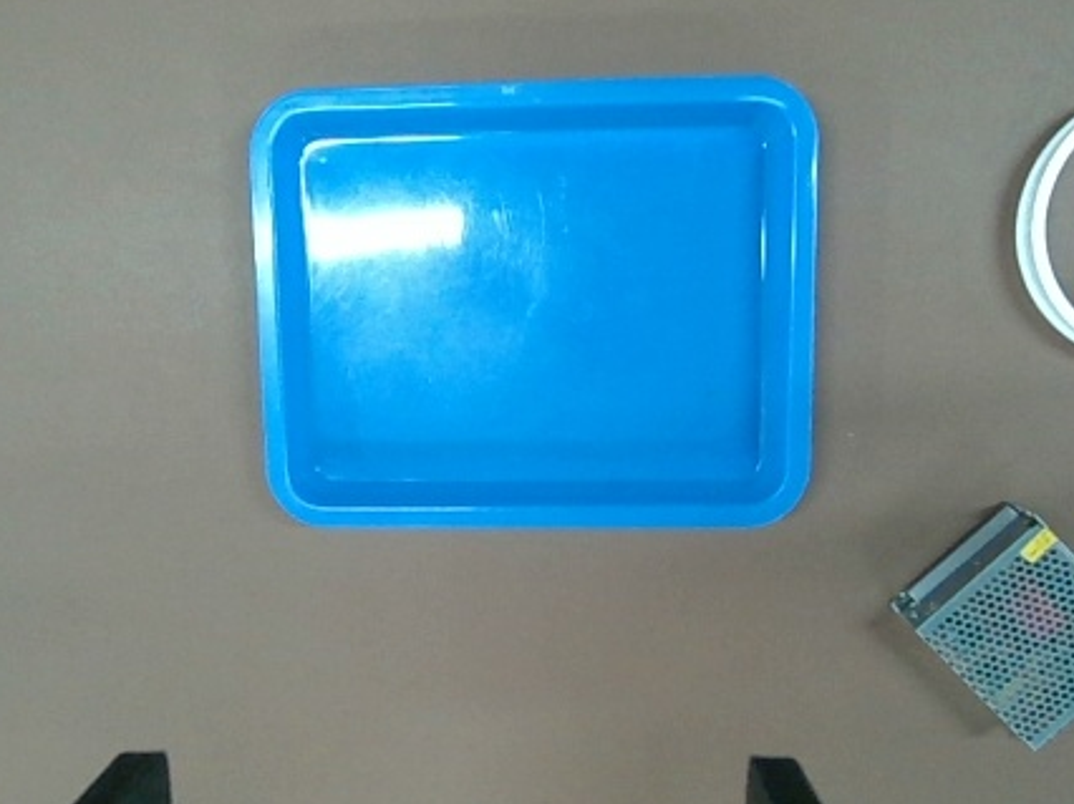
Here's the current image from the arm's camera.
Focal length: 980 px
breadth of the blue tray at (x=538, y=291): 33.4 centimeters
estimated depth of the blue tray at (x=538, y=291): 60.9 centimeters
